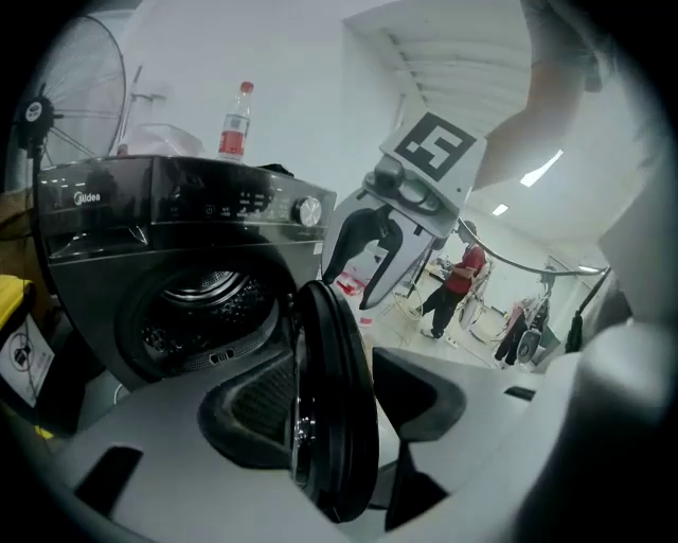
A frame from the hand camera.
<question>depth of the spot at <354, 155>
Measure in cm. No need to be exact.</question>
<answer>About 128 cm.</answer>
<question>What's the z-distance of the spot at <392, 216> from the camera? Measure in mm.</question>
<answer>About 148 mm.</answer>
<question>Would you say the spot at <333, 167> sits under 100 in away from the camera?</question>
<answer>Yes.</answer>
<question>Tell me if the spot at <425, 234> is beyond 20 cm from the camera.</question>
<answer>No.</answer>
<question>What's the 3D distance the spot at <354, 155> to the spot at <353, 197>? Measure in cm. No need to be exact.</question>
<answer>About 150 cm.</answer>
